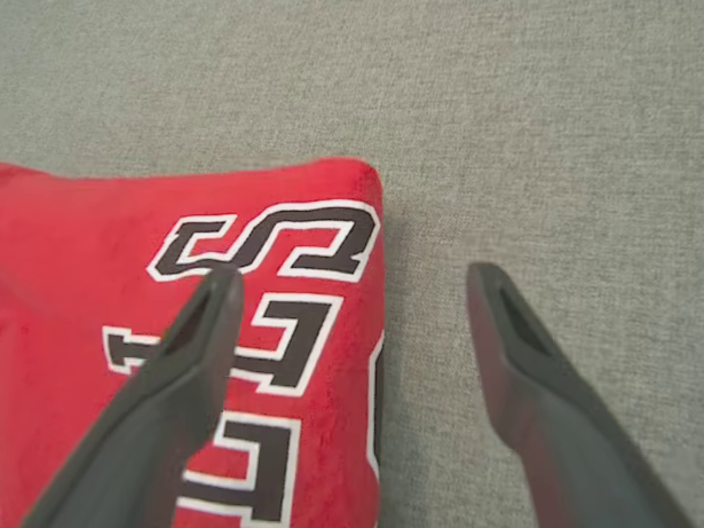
the jersey at (x=60, y=285) camera depth (centimeters): 17.0
measured depth of the spot at (x=519, y=147) (centimeters): 17.9
depth reading for the spot at (x=166, y=26) (centimeters): 28.4
depth at the spot at (x=237, y=142) (centimeters): 22.8
distance from camera to the spot at (x=224, y=23) (centimeters): 26.5
the spot at (x=115, y=370) distance to camera (centimeters): 15.5
